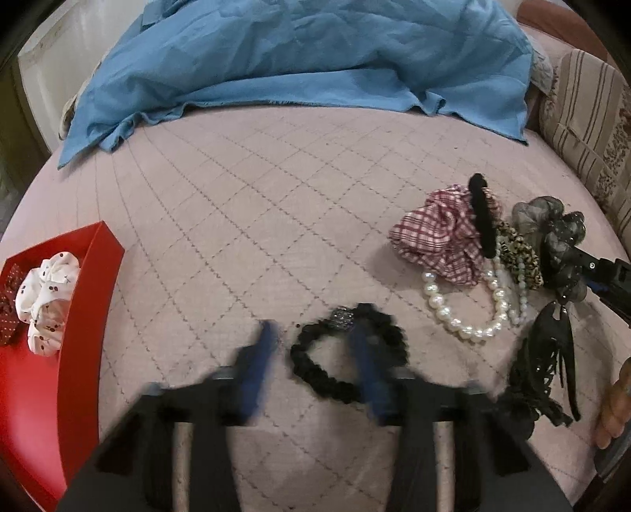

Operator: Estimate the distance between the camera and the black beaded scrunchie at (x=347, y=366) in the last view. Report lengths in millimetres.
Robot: 117 mm.
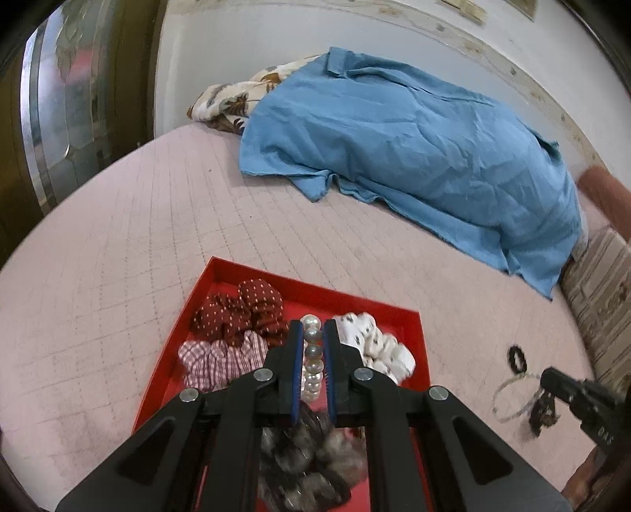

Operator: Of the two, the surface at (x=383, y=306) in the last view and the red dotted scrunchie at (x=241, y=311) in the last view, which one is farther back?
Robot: The surface at (x=383, y=306) in the last view.
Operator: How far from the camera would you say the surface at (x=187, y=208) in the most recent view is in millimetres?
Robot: 338 mm.
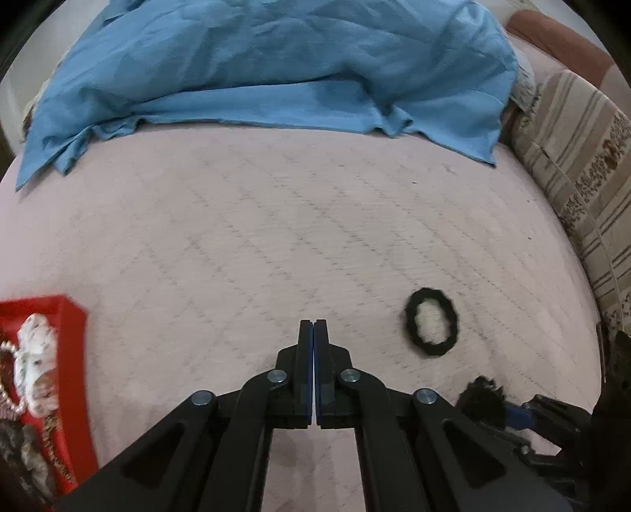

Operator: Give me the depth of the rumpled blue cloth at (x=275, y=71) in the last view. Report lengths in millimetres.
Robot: 266 mm.
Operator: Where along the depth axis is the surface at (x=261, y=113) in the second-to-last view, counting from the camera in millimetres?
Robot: 462 mm.
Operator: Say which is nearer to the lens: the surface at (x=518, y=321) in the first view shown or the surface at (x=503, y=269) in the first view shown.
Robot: The surface at (x=518, y=321) in the first view shown.
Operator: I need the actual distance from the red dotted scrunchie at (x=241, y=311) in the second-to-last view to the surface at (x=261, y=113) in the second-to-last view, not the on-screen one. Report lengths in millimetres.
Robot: 462 mm.
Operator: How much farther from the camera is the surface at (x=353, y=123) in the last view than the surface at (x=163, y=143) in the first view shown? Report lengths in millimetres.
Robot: 49 mm.
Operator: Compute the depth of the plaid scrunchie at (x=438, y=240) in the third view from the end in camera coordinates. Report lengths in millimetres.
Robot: 119 mm.
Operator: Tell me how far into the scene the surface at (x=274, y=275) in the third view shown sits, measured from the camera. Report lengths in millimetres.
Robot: 184 mm.
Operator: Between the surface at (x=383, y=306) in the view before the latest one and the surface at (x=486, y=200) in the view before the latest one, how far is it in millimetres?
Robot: 425 mm.
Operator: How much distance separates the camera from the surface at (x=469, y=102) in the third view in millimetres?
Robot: 310 mm.
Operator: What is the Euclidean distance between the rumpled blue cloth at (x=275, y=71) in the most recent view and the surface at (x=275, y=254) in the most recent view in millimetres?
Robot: 282 mm.
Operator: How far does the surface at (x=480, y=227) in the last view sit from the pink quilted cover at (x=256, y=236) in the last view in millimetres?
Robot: 259 mm.
